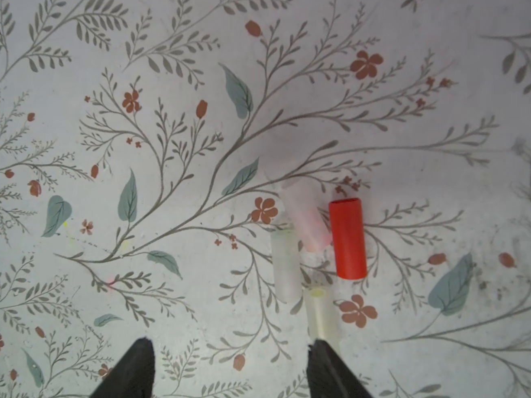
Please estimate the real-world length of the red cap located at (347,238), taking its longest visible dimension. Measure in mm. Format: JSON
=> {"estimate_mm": 40}
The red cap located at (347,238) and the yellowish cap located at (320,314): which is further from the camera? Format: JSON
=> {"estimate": "yellowish cap"}
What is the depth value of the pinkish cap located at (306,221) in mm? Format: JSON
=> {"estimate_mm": 157}
